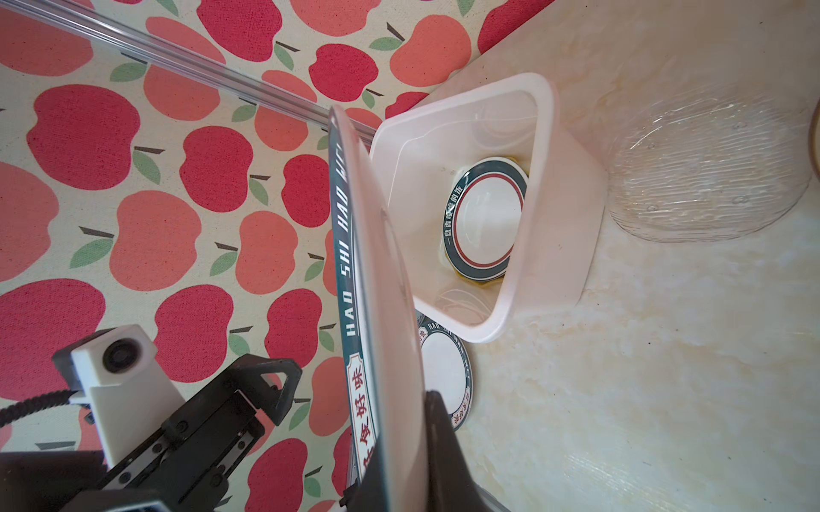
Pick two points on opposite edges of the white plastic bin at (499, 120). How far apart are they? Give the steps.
Physical size ≈ 23.0 cm
Edge pixels: (462, 93), (535, 313)
Size in the image = √((535 − 462)² + (313 − 93)²) = 232 px
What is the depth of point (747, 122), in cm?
26.0
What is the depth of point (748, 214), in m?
0.25
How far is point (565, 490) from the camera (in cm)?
34.6
